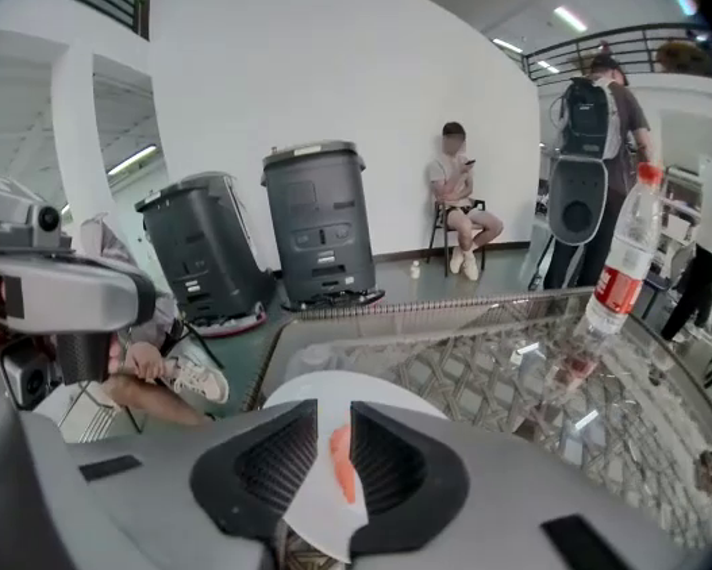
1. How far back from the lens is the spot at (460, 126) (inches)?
Roughly 52.2 in.
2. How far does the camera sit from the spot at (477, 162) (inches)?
Maybe 67.0 in.
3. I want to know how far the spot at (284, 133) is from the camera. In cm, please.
Close to 132.3 cm.
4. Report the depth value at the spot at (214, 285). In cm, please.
107.1 cm, roughly.
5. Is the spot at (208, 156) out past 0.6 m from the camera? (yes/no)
Yes.
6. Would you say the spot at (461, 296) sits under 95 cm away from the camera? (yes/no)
No.
